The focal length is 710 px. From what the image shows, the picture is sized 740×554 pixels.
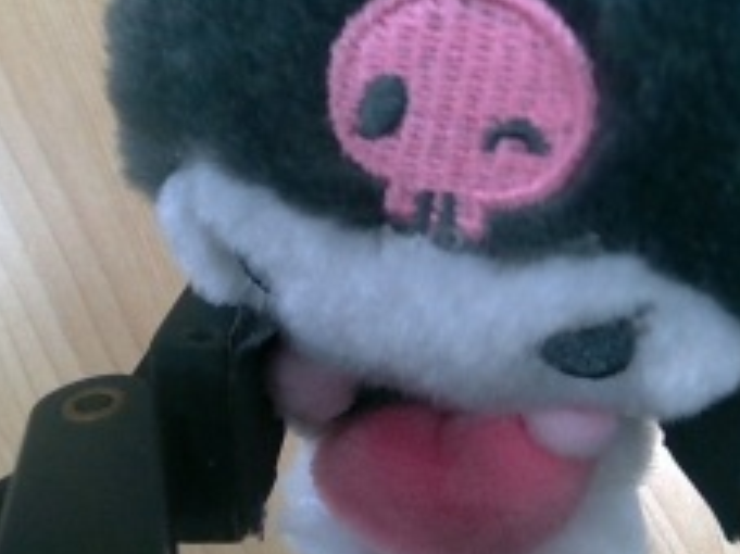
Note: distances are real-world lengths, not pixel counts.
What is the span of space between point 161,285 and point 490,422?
19.7 centimetres

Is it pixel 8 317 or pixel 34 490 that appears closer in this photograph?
pixel 34 490

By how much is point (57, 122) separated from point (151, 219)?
47 millimetres

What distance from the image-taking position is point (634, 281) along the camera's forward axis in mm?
61

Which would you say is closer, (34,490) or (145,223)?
(34,490)

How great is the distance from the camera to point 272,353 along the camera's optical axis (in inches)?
3.18

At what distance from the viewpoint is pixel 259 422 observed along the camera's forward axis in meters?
0.080

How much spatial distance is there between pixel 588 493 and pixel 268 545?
0.203m

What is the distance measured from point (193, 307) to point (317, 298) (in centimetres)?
1.7

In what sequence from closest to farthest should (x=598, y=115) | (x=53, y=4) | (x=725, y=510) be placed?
(x=598, y=115) < (x=725, y=510) < (x=53, y=4)

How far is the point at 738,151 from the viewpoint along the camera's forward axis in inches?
2.51

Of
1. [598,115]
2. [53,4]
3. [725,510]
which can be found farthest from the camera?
[53,4]

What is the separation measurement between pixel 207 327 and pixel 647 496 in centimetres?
22.4

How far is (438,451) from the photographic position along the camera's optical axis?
7.4cm

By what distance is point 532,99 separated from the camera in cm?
5.4

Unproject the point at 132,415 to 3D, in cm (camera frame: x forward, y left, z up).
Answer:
(6.9, 2.2, -1.3)

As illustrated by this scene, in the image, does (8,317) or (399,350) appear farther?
(8,317)

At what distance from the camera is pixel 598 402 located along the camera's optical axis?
0.070 metres

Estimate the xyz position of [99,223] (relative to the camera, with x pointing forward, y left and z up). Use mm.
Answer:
(250, 94, 19)

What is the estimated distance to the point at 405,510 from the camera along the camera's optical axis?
0.245 ft

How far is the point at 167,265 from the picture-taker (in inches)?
9.85

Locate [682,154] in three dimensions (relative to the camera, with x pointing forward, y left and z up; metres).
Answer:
(0.054, -0.025, 0.010)

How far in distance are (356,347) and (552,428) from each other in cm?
2.2
